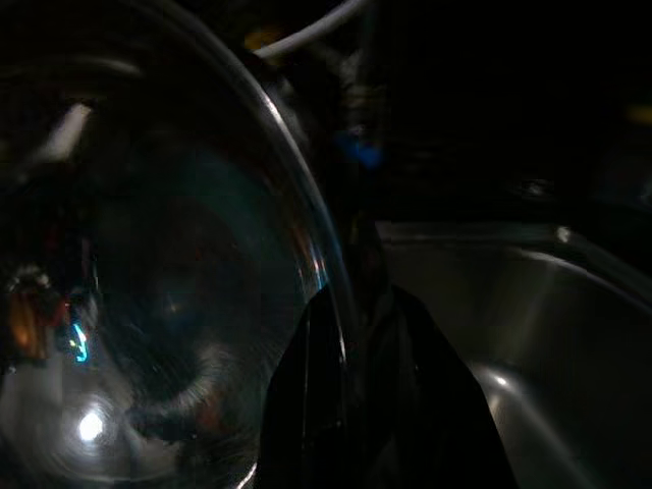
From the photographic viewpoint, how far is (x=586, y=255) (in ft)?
1.404

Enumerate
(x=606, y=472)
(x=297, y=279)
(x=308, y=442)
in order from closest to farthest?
1. (x=308, y=442)
2. (x=297, y=279)
3. (x=606, y=472)

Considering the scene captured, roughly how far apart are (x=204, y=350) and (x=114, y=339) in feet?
0.114

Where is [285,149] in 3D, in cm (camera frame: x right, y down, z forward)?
(-0.6, -1.3, 6.2)

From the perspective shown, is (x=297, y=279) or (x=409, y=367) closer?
(x=409, y=367)

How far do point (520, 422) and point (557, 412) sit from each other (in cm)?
3.9

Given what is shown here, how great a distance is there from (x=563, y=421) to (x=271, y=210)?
43.8 cm

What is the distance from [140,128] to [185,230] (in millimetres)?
31

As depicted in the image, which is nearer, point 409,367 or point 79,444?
point 409,367

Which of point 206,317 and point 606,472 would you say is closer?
point 206,317

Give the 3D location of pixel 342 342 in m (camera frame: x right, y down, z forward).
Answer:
(0.003, 0.018, 0.071)

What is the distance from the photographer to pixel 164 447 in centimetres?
12.9

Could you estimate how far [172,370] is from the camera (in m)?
0.129

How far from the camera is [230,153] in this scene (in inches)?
4.14

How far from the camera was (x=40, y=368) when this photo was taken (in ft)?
0.446

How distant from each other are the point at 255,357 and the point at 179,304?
0.030 m

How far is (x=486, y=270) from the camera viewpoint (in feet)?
1.433

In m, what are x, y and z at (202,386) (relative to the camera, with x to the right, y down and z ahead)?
(-0.038, 0.046, 0.125)

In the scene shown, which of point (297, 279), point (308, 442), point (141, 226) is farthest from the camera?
point (141, 226)

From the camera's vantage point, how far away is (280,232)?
10.5cm

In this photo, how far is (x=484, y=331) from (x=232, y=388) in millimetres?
401

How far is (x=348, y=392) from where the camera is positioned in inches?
2.65

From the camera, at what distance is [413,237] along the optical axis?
1.377ft
